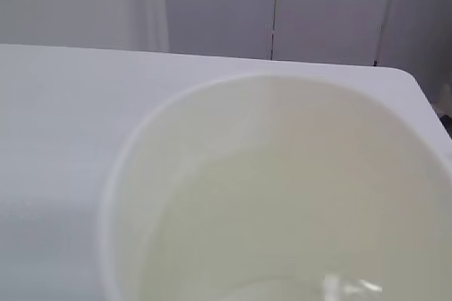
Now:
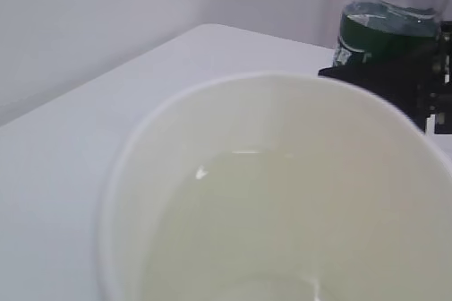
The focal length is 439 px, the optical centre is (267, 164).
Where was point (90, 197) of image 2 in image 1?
out of view
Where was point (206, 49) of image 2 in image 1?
out of view
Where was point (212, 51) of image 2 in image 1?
out of view
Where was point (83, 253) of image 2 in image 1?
out of view
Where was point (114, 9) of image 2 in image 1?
out of view
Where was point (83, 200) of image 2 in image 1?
out of view
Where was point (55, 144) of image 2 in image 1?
out of view
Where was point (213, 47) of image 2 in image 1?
out of view
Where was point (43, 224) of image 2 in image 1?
out of view
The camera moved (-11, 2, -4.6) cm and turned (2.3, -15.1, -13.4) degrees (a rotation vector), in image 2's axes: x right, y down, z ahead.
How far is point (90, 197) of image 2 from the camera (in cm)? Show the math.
Same point in image 1: out of view, so can't triangulate
Estimated depth ~ 32.5 cm
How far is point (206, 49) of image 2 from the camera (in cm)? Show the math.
Same point in image 1: out of view, so can't triangulate
Estimated depth ~ 60.4 cm
